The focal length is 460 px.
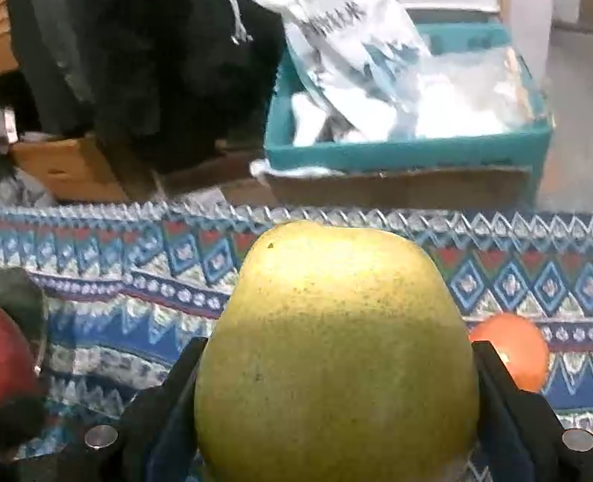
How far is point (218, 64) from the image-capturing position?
65.6 centimetres

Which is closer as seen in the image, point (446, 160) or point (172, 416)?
point (172, 416)

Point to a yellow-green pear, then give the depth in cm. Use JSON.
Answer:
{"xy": [334, 399], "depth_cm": 7.6}

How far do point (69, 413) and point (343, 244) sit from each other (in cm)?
34.1

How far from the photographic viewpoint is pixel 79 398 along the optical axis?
0.333 metres

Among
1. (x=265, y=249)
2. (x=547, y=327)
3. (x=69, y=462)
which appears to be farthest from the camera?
(x=547, y=327)

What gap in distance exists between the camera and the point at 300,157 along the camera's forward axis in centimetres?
54.1

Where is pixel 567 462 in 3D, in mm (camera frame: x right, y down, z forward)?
(45, 38, 62)

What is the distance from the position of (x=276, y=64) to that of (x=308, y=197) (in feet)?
0.738

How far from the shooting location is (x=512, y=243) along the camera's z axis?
1.165ft

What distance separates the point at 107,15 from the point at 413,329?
621mm

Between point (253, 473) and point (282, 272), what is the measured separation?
0.040 meters

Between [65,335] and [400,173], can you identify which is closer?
[65,335]

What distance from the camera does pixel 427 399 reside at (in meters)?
0.078

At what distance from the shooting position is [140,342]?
36.4 cm

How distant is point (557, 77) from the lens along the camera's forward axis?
111.7 centimetres

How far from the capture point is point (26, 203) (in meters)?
0.993

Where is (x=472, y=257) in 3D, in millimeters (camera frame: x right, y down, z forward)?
(145, 14, 360)
